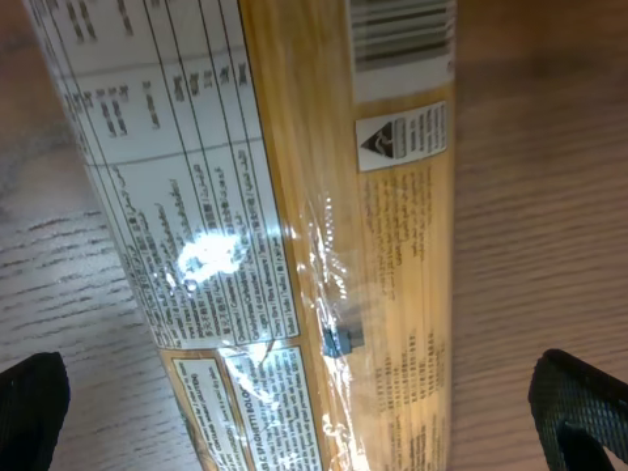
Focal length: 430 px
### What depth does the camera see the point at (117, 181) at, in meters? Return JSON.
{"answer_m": 0.082}

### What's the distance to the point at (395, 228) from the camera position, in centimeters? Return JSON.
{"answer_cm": 9.5}

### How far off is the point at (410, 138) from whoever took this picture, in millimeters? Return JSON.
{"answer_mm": 87}

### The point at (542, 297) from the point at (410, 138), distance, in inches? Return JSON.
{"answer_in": 3.8}

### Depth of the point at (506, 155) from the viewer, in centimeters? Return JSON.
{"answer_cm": 12.5}

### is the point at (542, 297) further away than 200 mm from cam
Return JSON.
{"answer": false}

